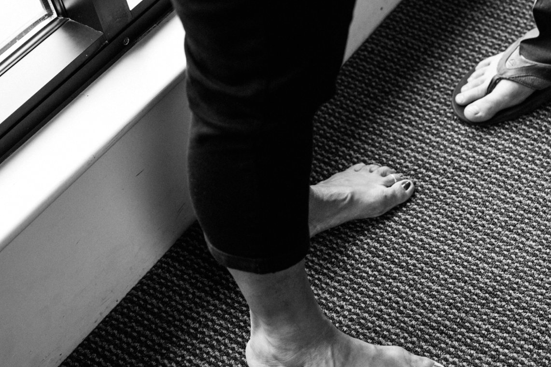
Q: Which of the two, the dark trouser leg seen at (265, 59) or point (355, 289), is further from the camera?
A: point (355, 289)
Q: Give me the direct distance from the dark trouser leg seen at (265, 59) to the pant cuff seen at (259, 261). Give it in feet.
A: approx. 0.9 feet
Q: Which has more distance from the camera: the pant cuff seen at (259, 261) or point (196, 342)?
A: point (196, 342)
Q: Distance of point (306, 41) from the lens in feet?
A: approx. 4.2 feet
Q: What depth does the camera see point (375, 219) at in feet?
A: approx. 6.3 feet
